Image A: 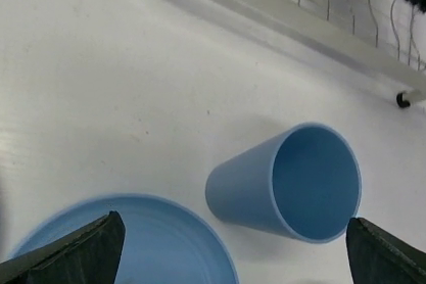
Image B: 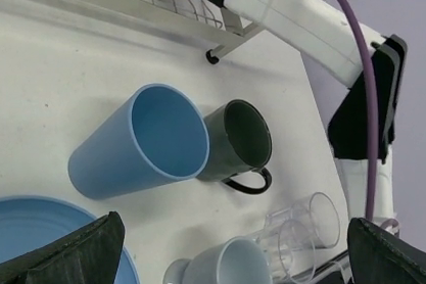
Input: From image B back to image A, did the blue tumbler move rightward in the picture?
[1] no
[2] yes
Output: 2
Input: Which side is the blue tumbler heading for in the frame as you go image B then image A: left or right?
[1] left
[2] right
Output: 2
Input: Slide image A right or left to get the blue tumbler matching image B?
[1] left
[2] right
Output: 1
